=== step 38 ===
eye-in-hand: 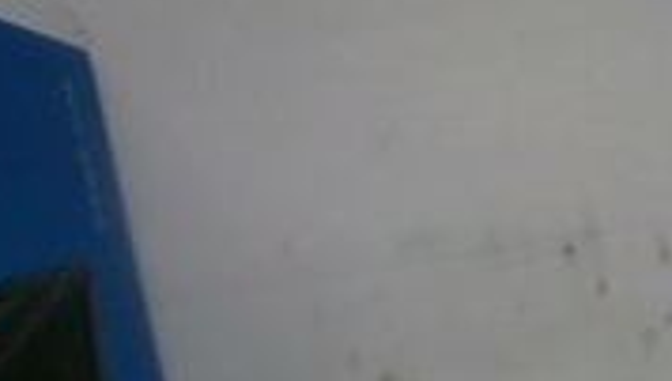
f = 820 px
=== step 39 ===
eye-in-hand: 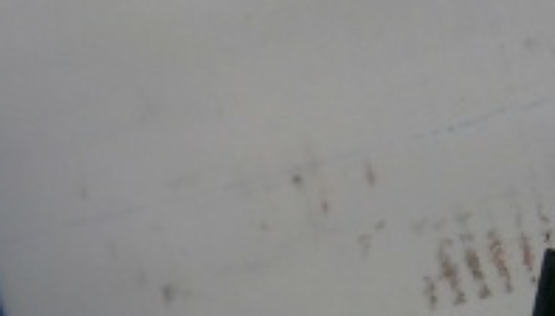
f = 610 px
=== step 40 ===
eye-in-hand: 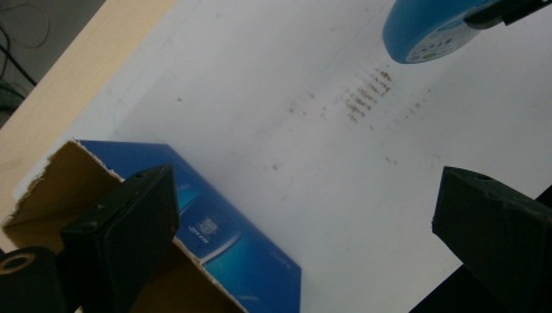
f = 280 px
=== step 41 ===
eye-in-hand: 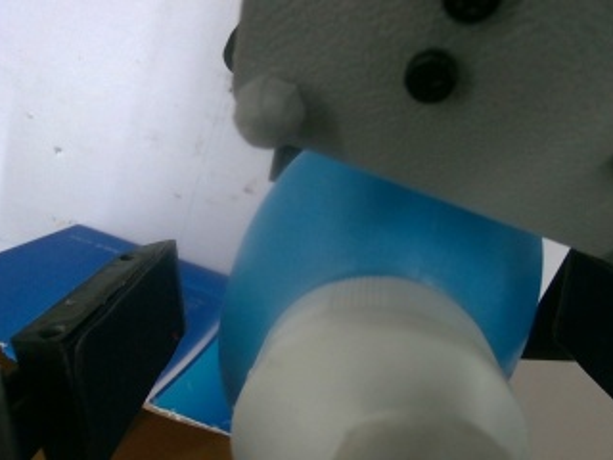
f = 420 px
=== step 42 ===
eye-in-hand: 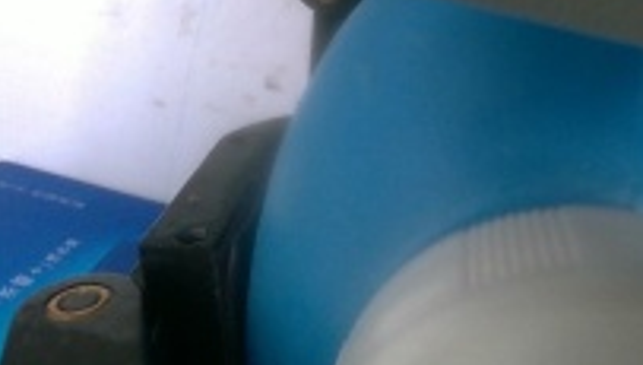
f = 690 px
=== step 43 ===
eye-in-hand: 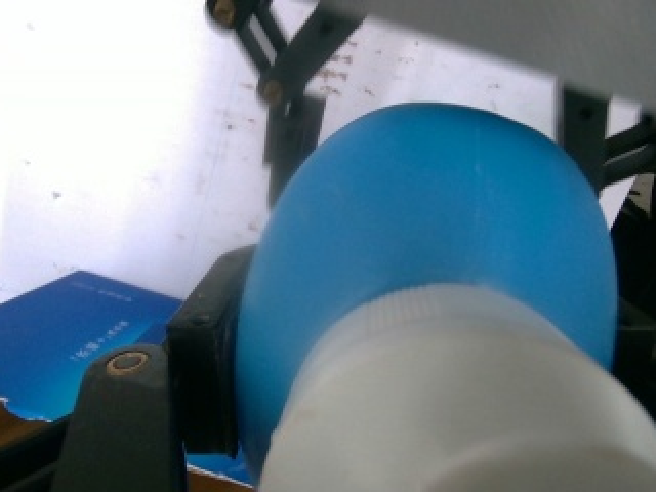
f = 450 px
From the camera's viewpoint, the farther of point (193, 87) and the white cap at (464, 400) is point (193, 87).
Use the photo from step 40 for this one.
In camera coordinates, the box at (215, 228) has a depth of 283 millimeters.
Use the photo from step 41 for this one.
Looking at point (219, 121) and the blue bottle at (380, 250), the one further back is point (219, 121).
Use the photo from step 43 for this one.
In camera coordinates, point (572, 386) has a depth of 52 millimeters.
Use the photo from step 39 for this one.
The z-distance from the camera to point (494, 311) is 284 millimeters.
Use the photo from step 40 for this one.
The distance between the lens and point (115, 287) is 63 millimeters.
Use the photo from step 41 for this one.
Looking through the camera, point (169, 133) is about 328 millimeters away.
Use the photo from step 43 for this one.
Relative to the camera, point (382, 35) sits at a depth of 306 millimeters.
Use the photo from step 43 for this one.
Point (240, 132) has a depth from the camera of 331 millimeters.
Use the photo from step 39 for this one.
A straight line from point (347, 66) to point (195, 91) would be 66 millimeters long.
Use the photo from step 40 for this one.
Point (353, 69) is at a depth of 355 millimeters.
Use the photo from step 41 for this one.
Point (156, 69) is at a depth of 316 millimeters.
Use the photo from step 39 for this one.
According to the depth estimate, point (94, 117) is 263 millimeters from the camera.
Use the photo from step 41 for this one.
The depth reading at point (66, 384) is 72 millimeters.
